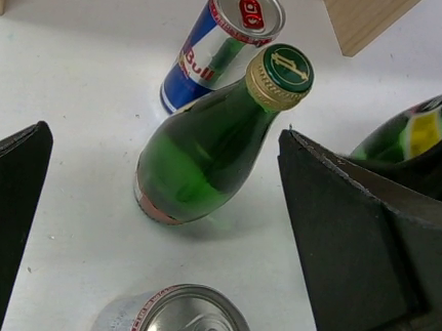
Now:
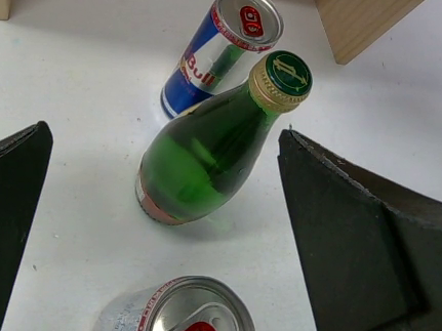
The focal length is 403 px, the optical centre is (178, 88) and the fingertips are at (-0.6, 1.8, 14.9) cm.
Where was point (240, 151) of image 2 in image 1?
[238, 150]
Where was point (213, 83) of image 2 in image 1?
[213, 78]
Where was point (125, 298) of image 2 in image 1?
[121, 303]
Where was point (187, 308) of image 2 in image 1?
[181, 319]
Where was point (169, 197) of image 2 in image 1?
[167, 197]
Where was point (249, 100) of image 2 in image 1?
[247, 97]
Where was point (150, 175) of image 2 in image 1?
[147, 175]
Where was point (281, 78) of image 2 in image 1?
[280, 73]
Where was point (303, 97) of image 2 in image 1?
[303, 94]
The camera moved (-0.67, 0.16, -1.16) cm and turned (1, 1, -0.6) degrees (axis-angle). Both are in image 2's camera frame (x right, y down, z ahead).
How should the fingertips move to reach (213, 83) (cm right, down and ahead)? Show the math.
Same point in image 1: (213, 78)
Lens distortion: small
With the camera's turn undone = (213, 78) rotated by (-1, -1, 0.6) degrees = (206, 85)
Disparity in x = 206 - 213 = -7 px, too small to triangulate
Depth by eye ≈ 30.6 cm
Right of the camera = (x - centre x) * depth / focal length = (213 - 178) * 30.6 / 403 = 2.7 cm
Down from the camera = (y - centre y) * depth / focal length = (83 - 88) * 30.6 / 403 = -0.4 cm
From the fingertips = (right, down, depth) - fingertips = (2.7, -0.4, 30.6) - (-0.6, 1.8, 14.9) = (3.3, -2.2, 15.7) cm
If I closed now, would that point be between the fingertips? no
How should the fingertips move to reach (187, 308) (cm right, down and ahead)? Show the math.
Same point in image 1: (181, 319)
Lens distortion: small
With the camera's turn undone = (181, 319) rotated by (-1, -1, 0.6) degrees = (171, 328)
Disparity in y = 328 - 308 = 20 px
Pixels from centre = 328 - 88 = 240 px
Depth = (focal length * move down - pixels from centre * move ahead) / disparity = (403 * 0.16 - 240 * (-1.16)) / 20 = (64.48 - (-278.4)) / 20 = 342.88 / 20 = 17.1 cm
Right of the camera ≈ 0.4 cm
Down from the camera ≈ 9.5 cm
From the fingertips = (right, down, depth) - fingertips = (0.4, 9.5, 17.1) - (-0.6, 1.8, 14.9) = (1.0, 7.7, 2.2) cm
If I closed now, would that point be between the fingertips? no
